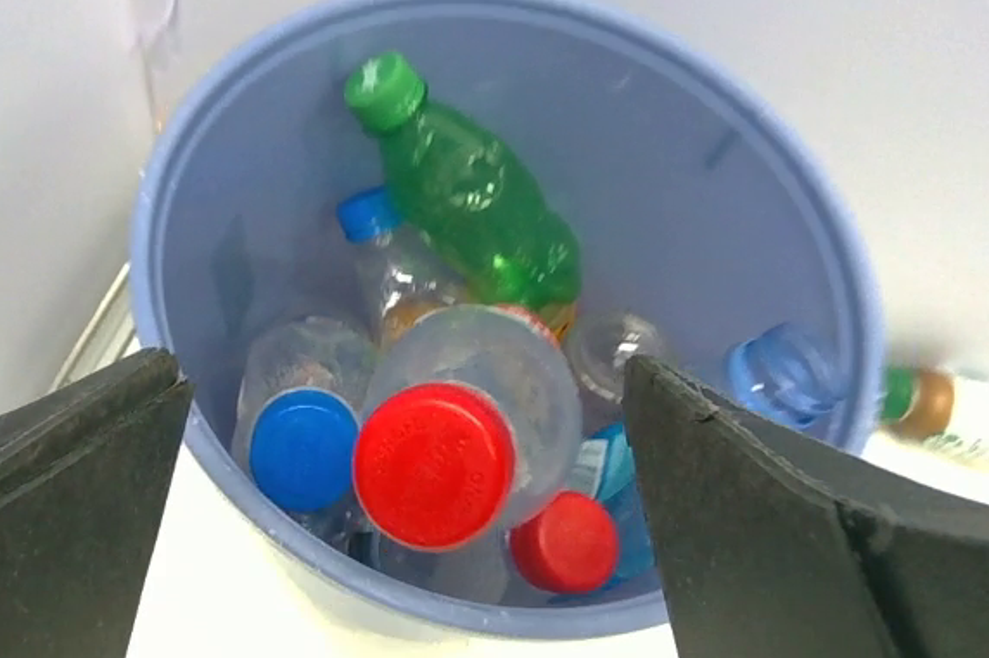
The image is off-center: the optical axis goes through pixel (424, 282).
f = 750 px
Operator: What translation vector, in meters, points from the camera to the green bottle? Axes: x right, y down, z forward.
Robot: (0.016, -0.040, 0.308)
